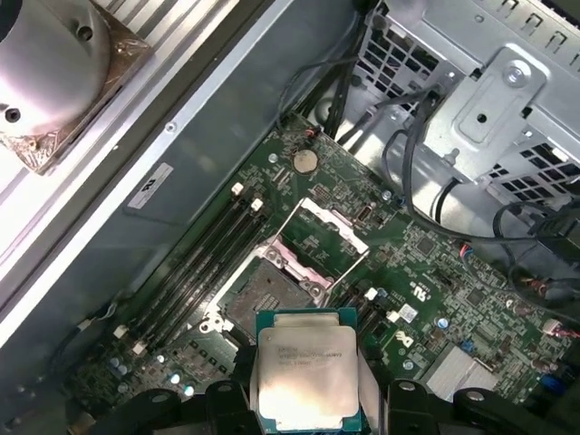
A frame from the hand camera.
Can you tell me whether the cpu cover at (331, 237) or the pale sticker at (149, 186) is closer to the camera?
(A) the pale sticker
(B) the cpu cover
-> A
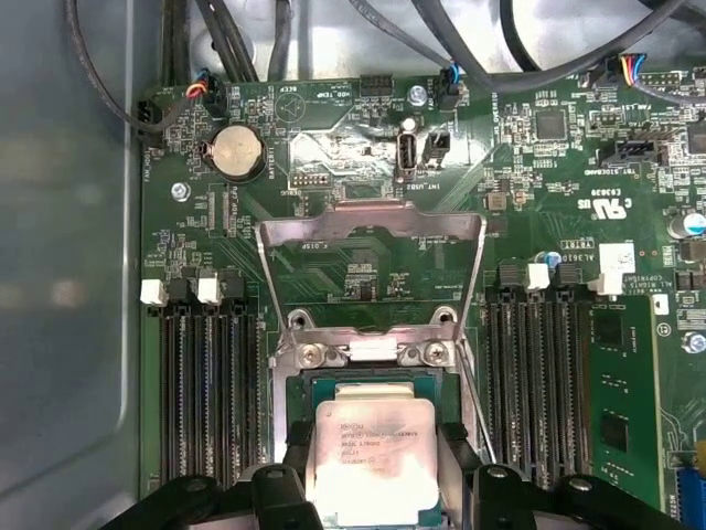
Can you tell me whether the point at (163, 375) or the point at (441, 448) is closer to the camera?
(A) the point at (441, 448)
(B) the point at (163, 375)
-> A
